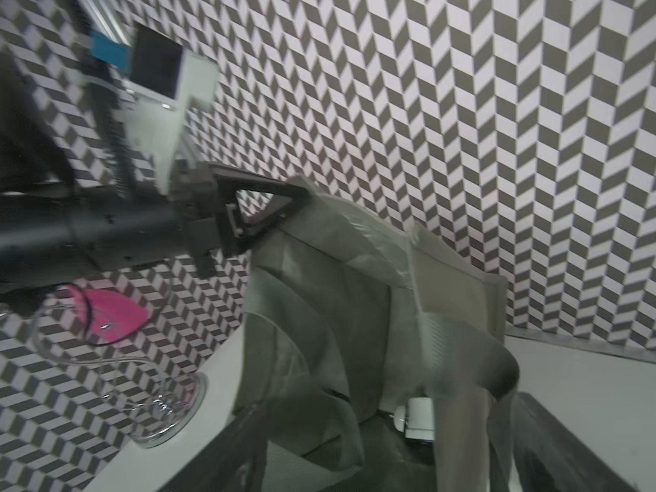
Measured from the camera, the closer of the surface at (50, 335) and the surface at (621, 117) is the surface at (621, 117).
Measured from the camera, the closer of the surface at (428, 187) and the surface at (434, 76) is the surface at (434, 76).
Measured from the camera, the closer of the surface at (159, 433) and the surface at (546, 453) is the surface at (546, 453).
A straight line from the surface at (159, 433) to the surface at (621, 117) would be 0.865 meters long.
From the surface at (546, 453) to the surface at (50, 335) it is 0.767 meters.
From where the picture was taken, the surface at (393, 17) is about 0.340 meters away.
